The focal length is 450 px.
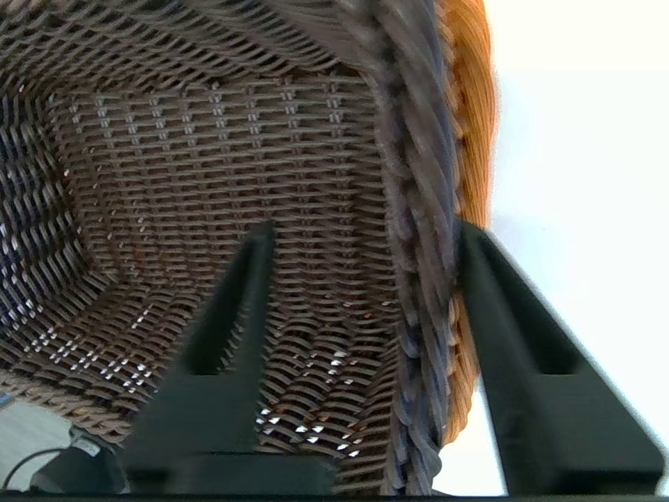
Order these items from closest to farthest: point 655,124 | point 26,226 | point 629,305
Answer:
point 655,124 → point 629,305 → point 26,226

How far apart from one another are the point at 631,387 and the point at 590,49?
191 millimetres

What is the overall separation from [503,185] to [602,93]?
0.214ft

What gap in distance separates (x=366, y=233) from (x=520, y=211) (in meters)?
0.092

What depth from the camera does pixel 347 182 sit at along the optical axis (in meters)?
0.246

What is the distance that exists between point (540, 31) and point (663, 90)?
0.211 ft

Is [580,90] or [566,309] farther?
[566,309]

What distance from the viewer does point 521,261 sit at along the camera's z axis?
273mm

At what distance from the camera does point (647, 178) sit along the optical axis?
0.232 metres

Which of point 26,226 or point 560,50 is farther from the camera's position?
point 26,226

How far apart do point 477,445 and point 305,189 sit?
8.76 inches

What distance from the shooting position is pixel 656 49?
21.5 cm

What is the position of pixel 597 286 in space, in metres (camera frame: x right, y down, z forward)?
(0.149, 0.020, 0.259)

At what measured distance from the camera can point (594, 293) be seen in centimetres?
26.1

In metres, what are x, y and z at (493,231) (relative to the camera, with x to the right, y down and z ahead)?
(0.095, -0.012, 0.273)

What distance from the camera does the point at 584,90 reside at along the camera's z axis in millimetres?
232

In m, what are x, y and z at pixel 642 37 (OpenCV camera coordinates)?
(0.145, -0.100, 0.216)

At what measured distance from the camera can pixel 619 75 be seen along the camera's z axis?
22.4 centimetres

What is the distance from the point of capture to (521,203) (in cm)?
26.2

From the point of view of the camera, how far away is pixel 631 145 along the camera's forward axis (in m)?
0.231

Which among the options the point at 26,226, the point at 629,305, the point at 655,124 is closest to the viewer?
the point at 655,124

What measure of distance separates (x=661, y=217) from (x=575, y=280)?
0.174ft
